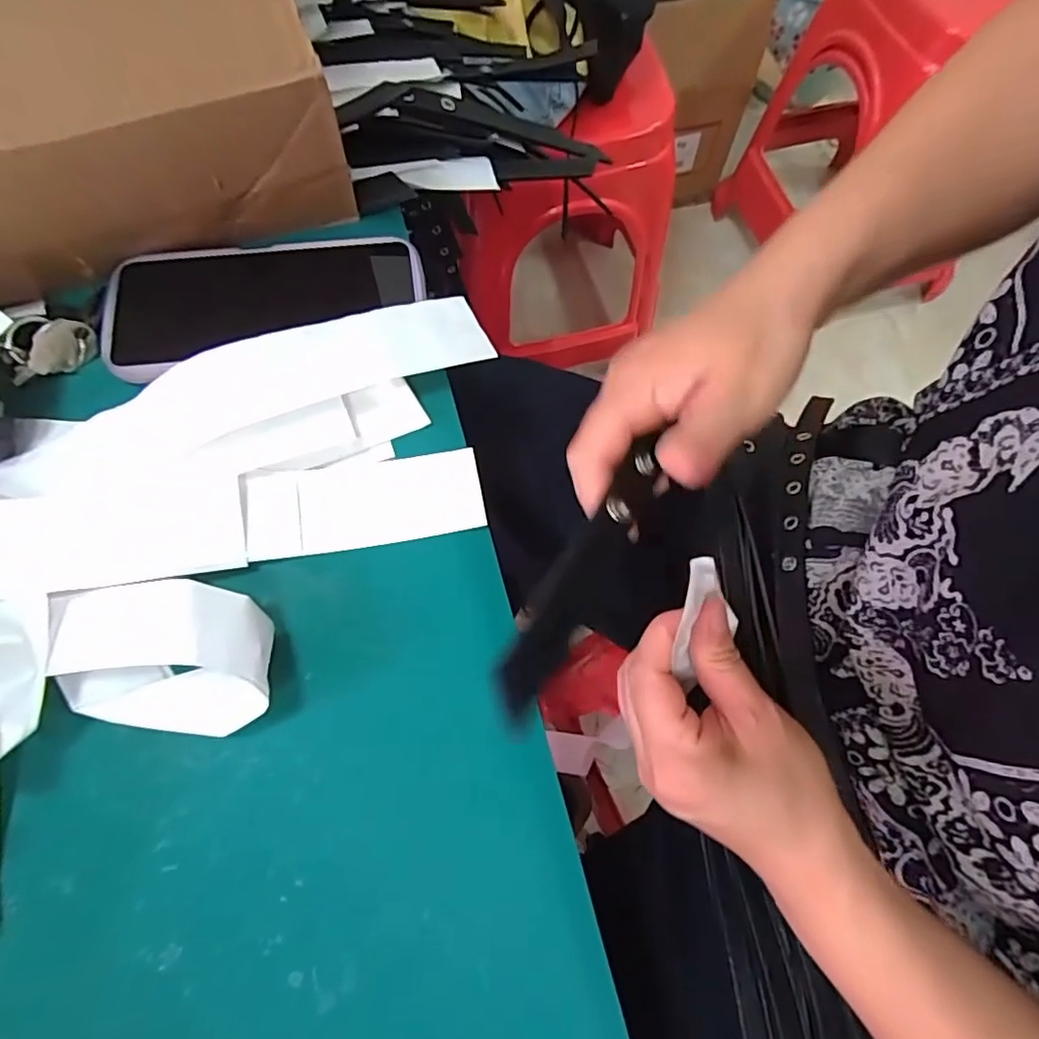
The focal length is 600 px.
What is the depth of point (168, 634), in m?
0.24
